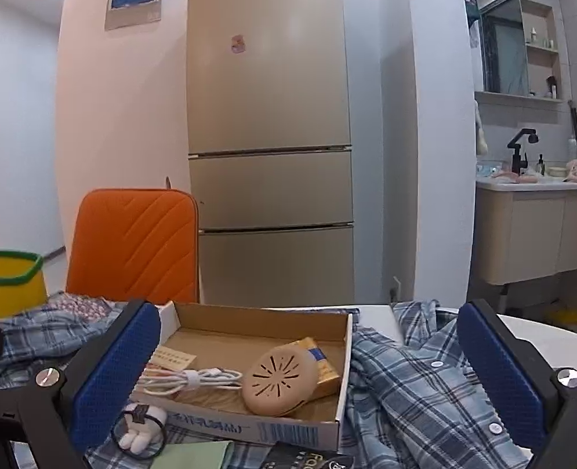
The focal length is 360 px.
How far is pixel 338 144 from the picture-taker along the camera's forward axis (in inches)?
42.28

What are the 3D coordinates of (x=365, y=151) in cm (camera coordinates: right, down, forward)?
(35.3, -38.3, 158.7)

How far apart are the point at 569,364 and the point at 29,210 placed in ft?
11.770

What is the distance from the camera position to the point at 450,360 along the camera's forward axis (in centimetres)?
35.1

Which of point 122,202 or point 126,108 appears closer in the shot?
point 122,202

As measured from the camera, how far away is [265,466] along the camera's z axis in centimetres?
22.4

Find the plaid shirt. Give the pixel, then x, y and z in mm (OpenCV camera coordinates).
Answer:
(432, 404), at (118, 147, 259)

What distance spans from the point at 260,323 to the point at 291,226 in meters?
0.706

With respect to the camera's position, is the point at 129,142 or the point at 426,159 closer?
the point at 426,159

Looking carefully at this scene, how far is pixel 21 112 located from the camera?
2.395 metres

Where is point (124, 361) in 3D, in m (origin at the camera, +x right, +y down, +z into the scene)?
(-0.045, 0.036, 0.086)

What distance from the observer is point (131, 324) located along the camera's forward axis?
9.4 cm

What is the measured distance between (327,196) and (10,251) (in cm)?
88.8

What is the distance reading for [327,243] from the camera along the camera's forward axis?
114.4 cm

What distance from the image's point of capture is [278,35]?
992 mm

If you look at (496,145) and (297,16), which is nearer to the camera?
(297,16)

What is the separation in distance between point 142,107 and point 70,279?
1.096 metres

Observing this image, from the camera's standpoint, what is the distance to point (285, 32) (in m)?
0.990
